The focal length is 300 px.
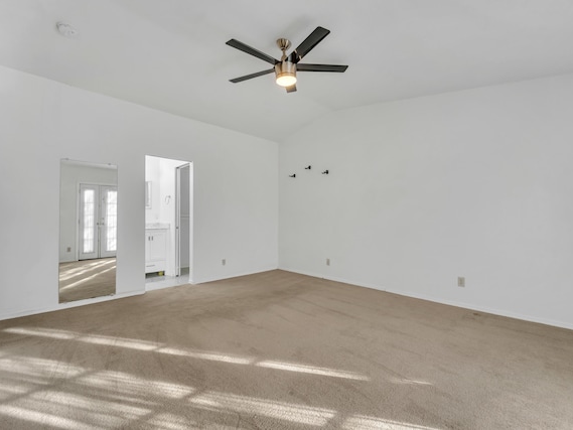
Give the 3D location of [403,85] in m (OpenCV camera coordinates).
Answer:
(1.59, -1.76, 3.96)

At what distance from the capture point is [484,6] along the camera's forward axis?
240 centimetres

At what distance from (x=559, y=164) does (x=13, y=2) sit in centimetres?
552

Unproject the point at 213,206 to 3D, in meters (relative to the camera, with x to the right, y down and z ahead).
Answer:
(-1.28, -0.14, 5.32)

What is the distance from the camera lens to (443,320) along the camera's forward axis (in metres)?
3.39

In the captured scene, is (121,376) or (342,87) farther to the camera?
(342,87)

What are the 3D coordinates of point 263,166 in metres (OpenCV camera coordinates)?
(-0.47, -0.99, 6.12)

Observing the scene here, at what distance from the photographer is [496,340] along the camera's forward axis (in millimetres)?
2854

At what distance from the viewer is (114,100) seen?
414 centimetres

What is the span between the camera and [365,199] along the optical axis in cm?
490

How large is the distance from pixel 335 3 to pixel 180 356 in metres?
3.28

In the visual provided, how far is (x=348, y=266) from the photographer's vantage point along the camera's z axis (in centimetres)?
512

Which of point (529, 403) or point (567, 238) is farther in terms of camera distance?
point (567, 238)

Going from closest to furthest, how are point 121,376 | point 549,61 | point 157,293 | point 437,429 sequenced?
point 437,429
point 121,376
point 549,61
point 157,293

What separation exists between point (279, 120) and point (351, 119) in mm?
1308

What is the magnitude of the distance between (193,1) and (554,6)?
9.77 ft

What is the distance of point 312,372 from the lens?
2.30m

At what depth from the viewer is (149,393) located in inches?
79.9

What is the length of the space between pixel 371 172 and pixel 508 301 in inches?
101

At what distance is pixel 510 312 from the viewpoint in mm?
3510

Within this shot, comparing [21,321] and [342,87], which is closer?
[21,321]

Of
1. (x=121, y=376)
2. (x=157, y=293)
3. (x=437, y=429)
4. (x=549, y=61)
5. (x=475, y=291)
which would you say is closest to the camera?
(x=437, y=429)

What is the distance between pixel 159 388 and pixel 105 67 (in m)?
3.45
